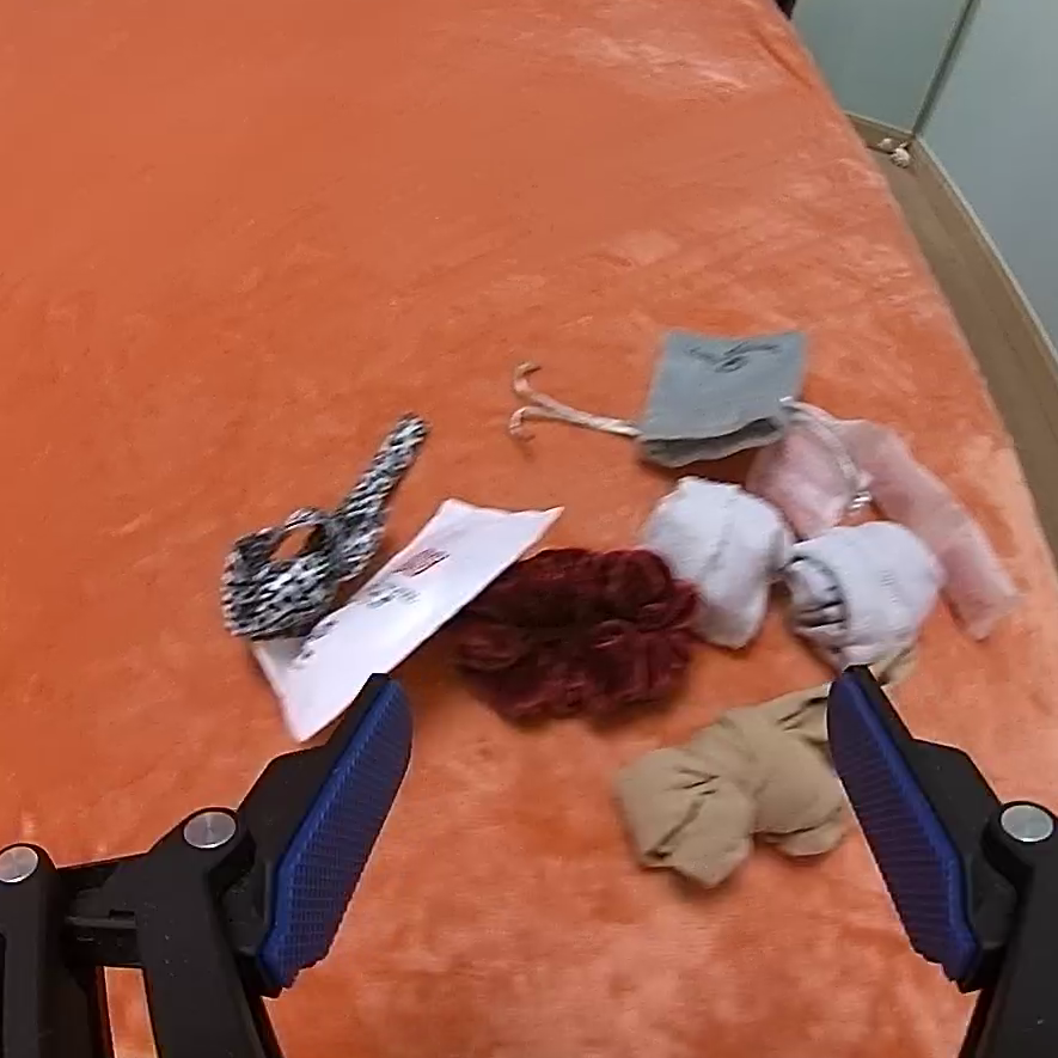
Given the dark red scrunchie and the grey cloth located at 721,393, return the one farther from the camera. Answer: The grey cloth
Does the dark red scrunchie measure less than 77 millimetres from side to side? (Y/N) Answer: Y
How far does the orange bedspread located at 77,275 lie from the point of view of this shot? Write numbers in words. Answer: Three hundred eight millimetres
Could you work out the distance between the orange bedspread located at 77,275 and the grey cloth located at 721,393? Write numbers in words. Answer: Three hundred forty-nine millimetres
